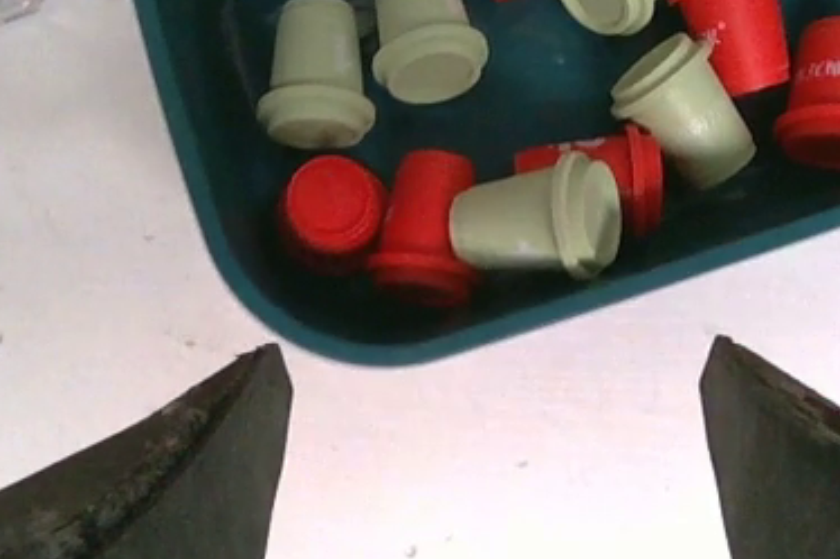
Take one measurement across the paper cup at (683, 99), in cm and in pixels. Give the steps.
Real size ≈ 4.7 cm
Endpoints: (642, 58), (747, 163)
Size in the image = √((747 - 642)² + (163 - 58)²) = 148 px
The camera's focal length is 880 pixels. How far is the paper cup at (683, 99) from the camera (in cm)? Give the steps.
Depth = focal length · real size / size in the image = 880 · 4.7 / 148 = 27.9 cm
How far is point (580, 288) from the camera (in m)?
0.24
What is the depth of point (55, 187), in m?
0.29
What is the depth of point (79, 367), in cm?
28.4
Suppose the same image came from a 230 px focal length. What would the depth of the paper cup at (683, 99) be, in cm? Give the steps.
Depth = focal length · real size / size in the image = 230 · 4.7 / 148 = 7.3 cm
